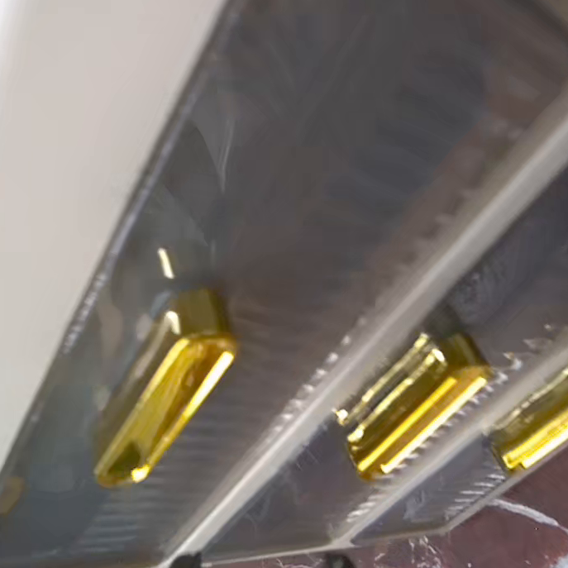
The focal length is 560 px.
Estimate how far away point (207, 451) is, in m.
0.14
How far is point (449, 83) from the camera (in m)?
0.09
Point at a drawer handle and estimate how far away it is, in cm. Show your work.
Position in the image: (431, 380)
Endpoints: (350, 454), (472, 342)
Size in the image = √((472 - 350)² + (454 - 342)²) = 166 px
Physical size ≈ 4.6 cm
Depth = focal length · physical size / size in the image = 560 · 4.6 / 166 = 15.5 cm
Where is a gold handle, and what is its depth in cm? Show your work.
Position in the image: (189, 349)
Endpoints: (131, 370), (193, 415)
Size in the image = √((193 - 131)² + (415 - 370)²) = 77 px
Physical size ≈ 1.4 cm
Depth = focal length · physical size / size in the image = 560 · 1.4 / 77 = 10.2 cm
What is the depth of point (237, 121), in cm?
7.9
